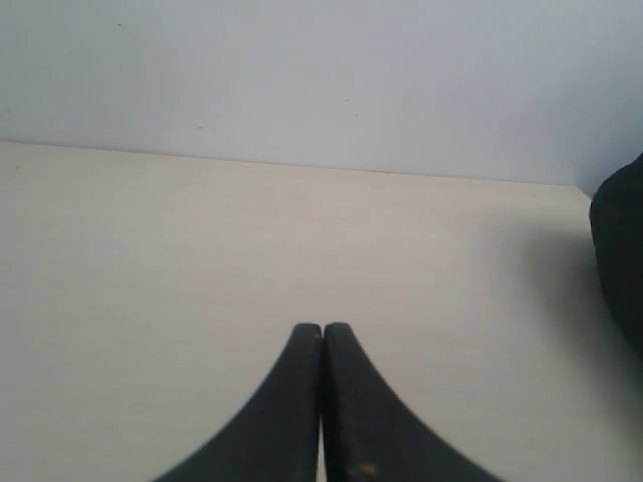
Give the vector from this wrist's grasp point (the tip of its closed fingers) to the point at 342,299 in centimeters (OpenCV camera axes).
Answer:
(1.8, 3.0, 28.0)

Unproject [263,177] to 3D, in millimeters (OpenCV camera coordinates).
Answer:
(-66, -54, 577)

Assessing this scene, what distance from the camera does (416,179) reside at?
62.6 cm

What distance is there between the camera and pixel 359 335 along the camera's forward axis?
0.37 m

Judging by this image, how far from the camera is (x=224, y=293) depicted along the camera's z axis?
39.1 cm

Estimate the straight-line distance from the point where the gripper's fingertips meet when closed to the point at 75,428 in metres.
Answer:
0.22

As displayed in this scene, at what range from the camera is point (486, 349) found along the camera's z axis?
0.37m

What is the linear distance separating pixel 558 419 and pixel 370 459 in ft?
1.00

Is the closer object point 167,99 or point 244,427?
point 244,427

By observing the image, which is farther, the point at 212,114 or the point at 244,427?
the point at 212,114

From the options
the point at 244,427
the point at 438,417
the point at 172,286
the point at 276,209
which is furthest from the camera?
the point at 276,209

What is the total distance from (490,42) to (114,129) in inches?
17.17

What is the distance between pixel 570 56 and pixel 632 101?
0.12m

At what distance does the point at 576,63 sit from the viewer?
58.0 centimetres

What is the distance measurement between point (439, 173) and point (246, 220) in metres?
0.29

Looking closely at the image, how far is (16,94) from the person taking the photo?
541mm

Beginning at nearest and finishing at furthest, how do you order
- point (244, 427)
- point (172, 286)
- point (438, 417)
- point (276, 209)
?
point (244, 427) → point (438, 417) → point (172, 286) → point (276, 209)

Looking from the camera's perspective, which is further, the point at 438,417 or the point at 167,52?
the point at 167,52

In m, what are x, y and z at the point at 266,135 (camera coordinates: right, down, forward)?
(-0.064, -0.106, 0.595)

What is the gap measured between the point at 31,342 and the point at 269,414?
1.027ft

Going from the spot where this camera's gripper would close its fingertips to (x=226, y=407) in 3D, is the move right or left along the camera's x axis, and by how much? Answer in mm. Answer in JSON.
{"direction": "left", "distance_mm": 56}

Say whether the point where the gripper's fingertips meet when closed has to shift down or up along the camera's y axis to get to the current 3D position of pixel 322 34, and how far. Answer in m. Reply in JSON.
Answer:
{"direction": "up", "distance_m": 0.233}

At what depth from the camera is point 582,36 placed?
1.836ft

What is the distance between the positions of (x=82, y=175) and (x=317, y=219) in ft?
0.83

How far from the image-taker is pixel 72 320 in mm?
349

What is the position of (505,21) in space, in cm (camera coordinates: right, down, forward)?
(20.1, -21.8, 54.0)

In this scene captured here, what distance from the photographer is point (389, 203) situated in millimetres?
562
